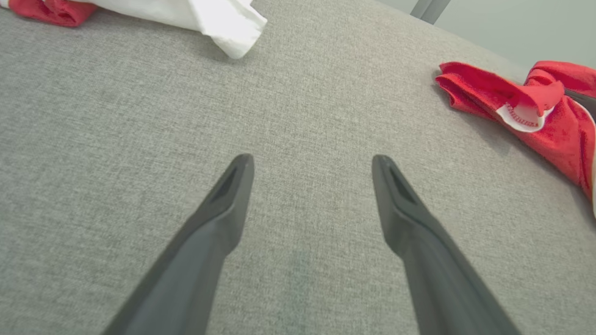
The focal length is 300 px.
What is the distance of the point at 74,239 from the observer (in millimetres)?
120

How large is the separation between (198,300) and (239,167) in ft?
0.137

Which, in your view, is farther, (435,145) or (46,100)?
(435,145)

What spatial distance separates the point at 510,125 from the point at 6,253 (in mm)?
313

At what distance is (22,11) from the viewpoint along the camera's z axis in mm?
162

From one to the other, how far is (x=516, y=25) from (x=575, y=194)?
0.660 meters

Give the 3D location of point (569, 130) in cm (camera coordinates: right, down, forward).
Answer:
(22.3, -3.0, 23.1)

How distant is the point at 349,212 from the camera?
0.164 metres

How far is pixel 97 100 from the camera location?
0.151 m

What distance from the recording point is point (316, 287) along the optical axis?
141mm

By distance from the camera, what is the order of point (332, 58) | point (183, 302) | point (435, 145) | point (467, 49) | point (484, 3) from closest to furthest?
1. point (183, 302)
2. point (435, 145)
3. point (332, 58)
4. point (467, 49)
5. point (484, 3)

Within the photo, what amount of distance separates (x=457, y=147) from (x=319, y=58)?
126 millimetres

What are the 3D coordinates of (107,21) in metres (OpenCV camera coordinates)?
(-0.122, -0.093, 0.183)

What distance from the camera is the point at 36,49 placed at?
0.156m

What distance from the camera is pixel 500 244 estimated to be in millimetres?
185

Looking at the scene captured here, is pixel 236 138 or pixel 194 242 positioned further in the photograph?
pixel 236 138

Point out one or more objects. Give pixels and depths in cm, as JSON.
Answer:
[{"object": "garment", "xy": [571, 133], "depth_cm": 23.1}]

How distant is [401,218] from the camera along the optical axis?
7.9 cm
